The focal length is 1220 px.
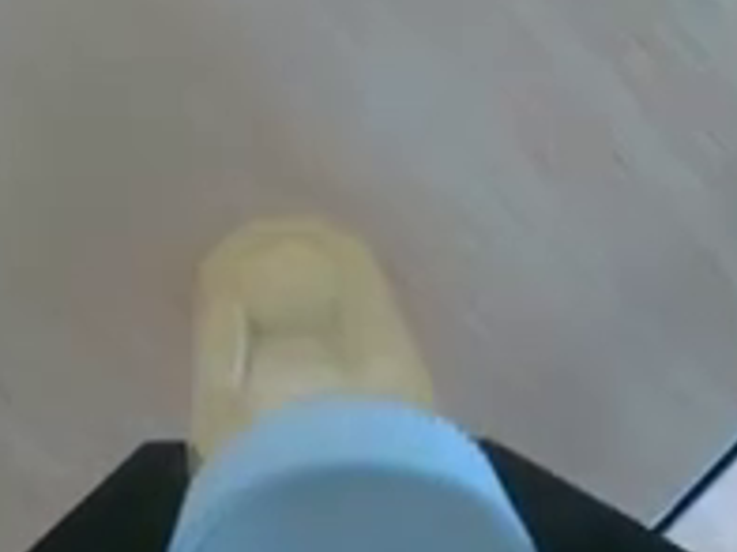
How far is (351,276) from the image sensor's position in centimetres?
13.3

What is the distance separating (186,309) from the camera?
132mm

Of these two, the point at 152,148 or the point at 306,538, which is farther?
the point at 152,148

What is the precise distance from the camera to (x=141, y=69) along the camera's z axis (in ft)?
0.417

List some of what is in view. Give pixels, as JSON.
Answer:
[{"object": "small pale yellow bottle", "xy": [298, 332]}]

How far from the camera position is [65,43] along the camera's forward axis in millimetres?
125

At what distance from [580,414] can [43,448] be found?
0.061m

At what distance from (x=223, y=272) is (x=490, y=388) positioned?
33mm

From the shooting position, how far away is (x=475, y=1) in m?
0.135

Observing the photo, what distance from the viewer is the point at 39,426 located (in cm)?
12.9

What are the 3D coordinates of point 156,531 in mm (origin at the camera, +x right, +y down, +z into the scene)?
(-15, 18, 85)

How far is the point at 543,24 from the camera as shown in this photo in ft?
0.449

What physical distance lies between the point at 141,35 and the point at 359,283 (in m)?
0.035

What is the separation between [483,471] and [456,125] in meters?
0.060

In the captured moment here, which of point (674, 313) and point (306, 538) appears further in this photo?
point (674, 313)

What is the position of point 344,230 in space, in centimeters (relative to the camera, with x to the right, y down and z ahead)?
(-0.3, -0.5, 13.5)

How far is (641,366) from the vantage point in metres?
0.145
